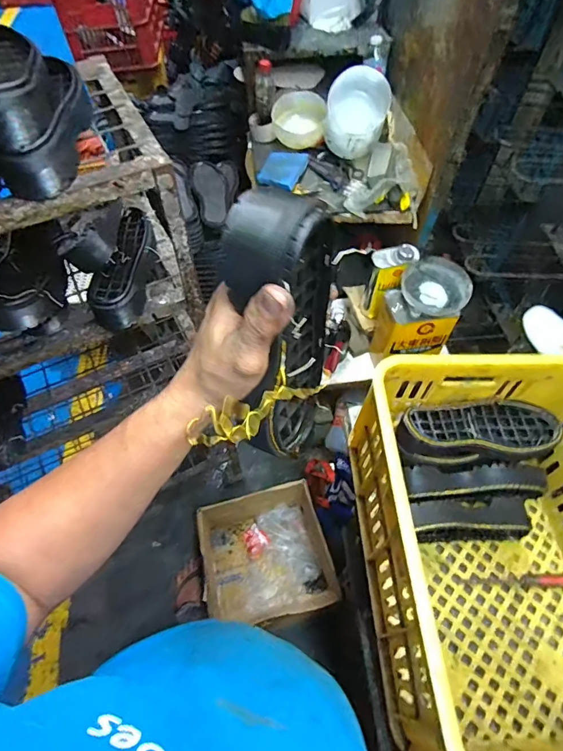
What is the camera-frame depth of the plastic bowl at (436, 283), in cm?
99.8
